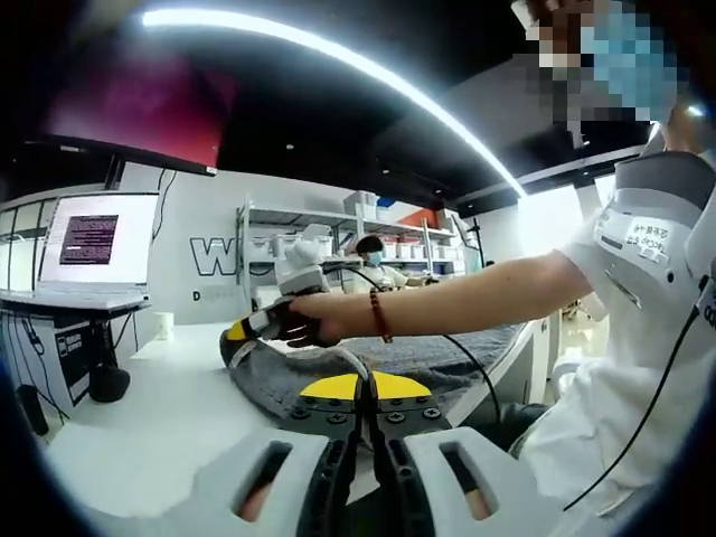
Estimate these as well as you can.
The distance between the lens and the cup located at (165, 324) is 52 cm.
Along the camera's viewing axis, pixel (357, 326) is 28 cm out.
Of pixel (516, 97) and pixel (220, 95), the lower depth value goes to pixel (220, 95).
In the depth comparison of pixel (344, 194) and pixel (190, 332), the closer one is pixel (190, 332).
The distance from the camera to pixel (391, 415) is 7 cm.
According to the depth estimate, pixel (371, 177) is 388 cm from the camera.
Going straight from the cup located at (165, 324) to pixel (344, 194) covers 370 cm.
